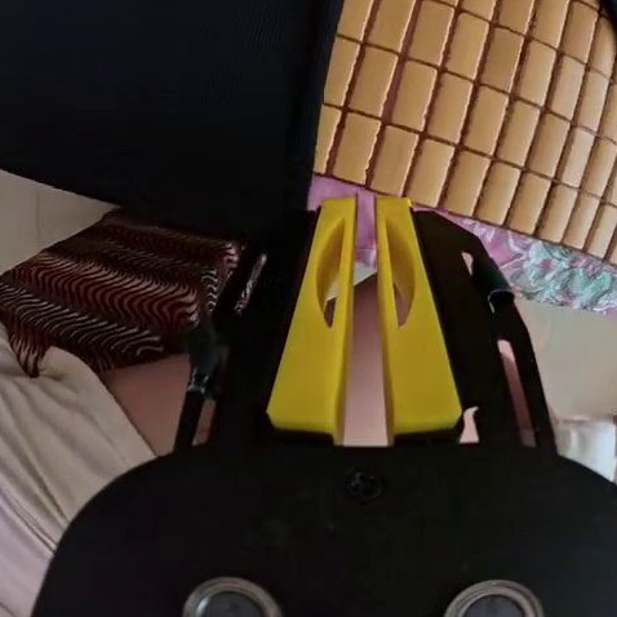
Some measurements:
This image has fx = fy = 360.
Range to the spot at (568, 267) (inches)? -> 9.0 inches
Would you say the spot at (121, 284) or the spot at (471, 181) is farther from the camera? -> The spot at (121, 284)
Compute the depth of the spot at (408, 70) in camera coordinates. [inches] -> 6.5 inches
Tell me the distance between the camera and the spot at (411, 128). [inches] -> 7.1 inches
